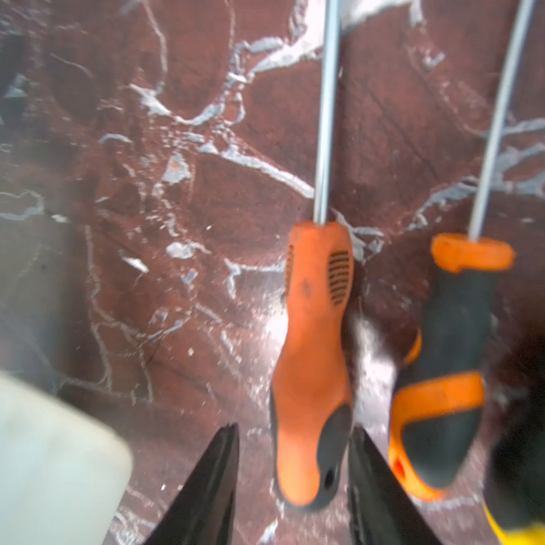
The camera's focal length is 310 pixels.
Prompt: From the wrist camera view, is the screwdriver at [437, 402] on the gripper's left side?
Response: no

